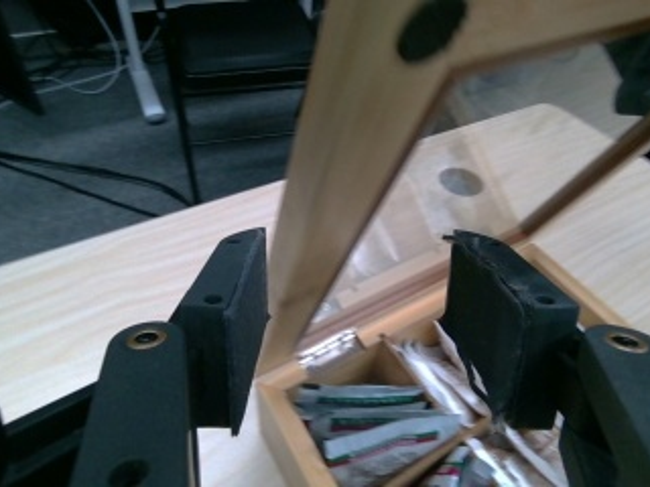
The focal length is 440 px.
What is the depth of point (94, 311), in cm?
34.9
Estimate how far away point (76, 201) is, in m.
1.302
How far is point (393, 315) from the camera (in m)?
0.278
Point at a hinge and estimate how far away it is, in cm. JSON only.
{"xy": [342, 343], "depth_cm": 26.2}
